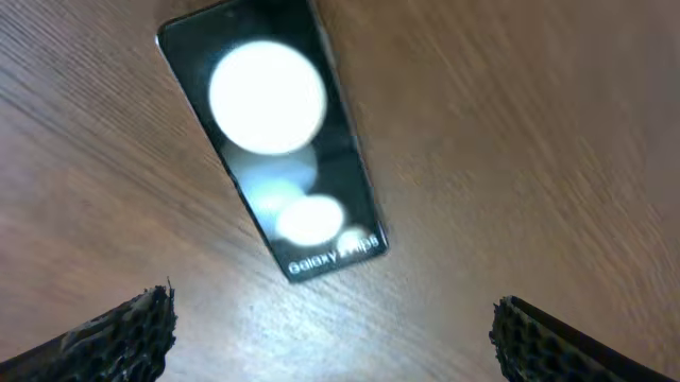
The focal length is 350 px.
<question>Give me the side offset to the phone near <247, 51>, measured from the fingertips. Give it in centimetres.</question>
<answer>Left: 4.1 centimetres.</answer>
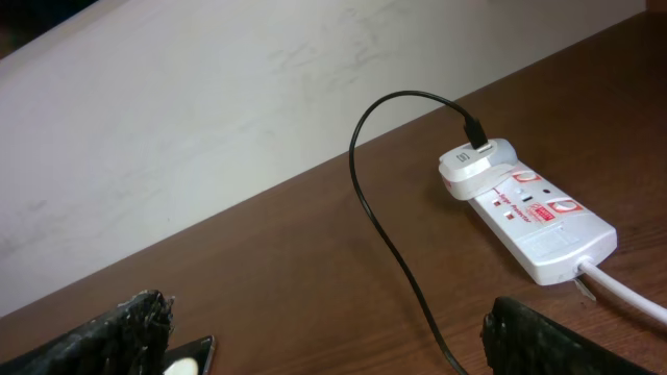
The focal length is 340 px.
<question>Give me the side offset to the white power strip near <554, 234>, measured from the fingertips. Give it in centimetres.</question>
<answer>Right: 17.2 centimetres.</answer>
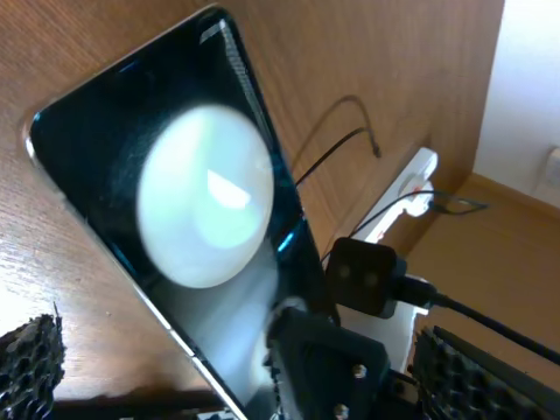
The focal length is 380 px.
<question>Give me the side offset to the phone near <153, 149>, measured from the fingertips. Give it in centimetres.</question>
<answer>Left: 2.3 centimetres.</answer>
